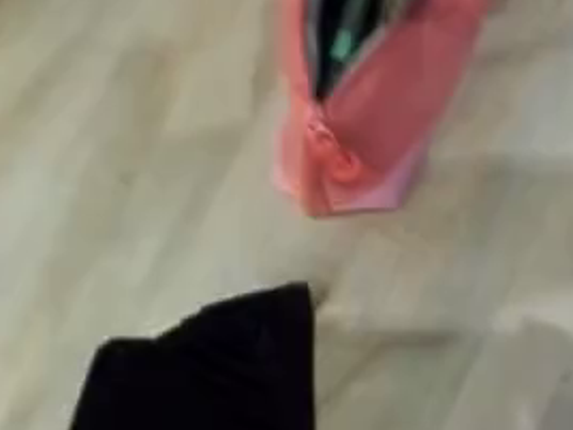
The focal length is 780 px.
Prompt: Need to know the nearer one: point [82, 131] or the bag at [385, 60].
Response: The bag at [385, 60] is closer.

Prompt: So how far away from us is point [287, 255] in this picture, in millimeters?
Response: Roughly 462 millimeters.

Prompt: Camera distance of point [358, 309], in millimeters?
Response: Somewhere near 448 millimeters.

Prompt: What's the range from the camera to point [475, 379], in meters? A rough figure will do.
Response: It's roughly 0.43 meters from the lens.

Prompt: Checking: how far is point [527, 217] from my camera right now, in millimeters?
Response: Roughly 449 millimeters from the viewpoint.

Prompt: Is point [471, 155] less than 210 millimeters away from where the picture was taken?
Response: No.

